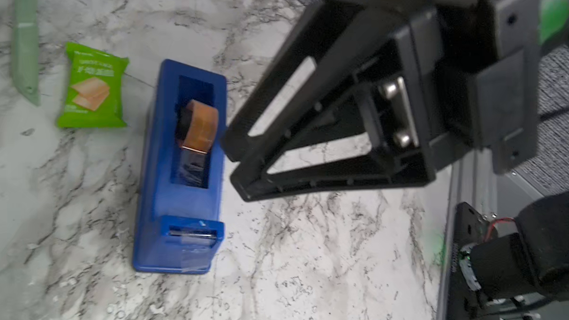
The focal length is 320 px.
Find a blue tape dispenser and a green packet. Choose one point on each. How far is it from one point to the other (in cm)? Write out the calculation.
Blue tape dispenser: at (179, 233), depth ≈ 20.0 cm
Green packet: at (97, 69), depth ≈ 27.7 cm
Difference across the image ≈ 15.0 cm
Depth difference = 27.7 - 20.0 = 7.7 cm
Straight-line distance = √(difference across the image² + depth difference²) = √(15.0² + 7.7²) = 16.9 cm
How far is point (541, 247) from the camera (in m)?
0.307
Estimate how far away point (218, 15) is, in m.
0.413
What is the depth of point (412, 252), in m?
0.380
